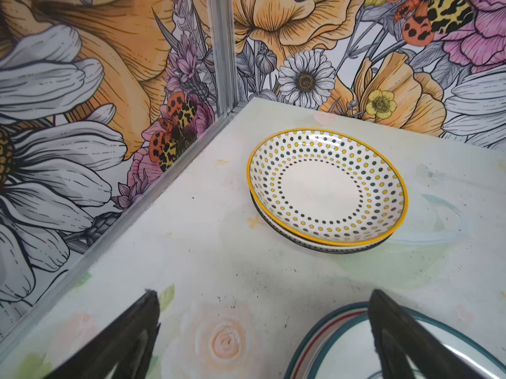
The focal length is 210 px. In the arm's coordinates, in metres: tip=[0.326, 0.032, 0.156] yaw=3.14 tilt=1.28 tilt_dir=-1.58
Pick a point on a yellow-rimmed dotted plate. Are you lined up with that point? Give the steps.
Yellow-rimmed dotted plate: at (327, 187)
Spot straight below the gripper: (260, 367)
Gap right in the picture ~ 0.095 m
Gap up in the picture ~ 0.182 m
Picture right, in the arm's axes = (cos(yaw), sin(yaw)) = (cos(3.14), sin(3.14)) = (-1.000, 0.002)
Picture up, in the arm's axes = (-sin(yaw), cos(yaw)) = (-0.002, -1.000)
Move = gap right * picture right + gap up * picture up = 0.095 * (-1.000, 0.002) + 0.182 * (-0.002, -1.000) = (-0.095, -0.182) m
Target = tip + move = (0.326, 0.032) + (-0.095, -0.182) = (0.231, -0.150) m
Length of the move = sqrt((-0.095)**2 + (-0.182)**2) = 0.205 m
Lined up (within 0.02 m)? 0.205 >= 0.02, so no
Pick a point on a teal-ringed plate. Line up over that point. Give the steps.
Teal-ringed plate: at (336, 341)
Spot straight below the gripper: (260, 367)
Gap right in the picture ~ 0.062 m
Gap up in the picture ~ 0.009 m
Picture right, in the arm's axes = (cos(yaw), sin(yaw)) = (cos(3.14), sin(3.14)) = (-1.000, 0.002)
Picture up, in the arm's axes = (-sin(yaw), cos(yaw)) = (-0.002, -1.000)
Move = gap right * picture right + gap up * picture up = 0.062 * (-1.000, 0.002) + 0.009 * (-0.002, -1.000) = (-0.062, -0.009) m
Target = tip + move = (0.326, 0.032) + (-0.062, -0.009) = (0.264, 0.023) m
Length of the move = sqrt((-0.062)**2 + (-0.009)**2) = 0.063 m
Already lined up (within 0.02 m)? 0.063 >= 0.02, so no
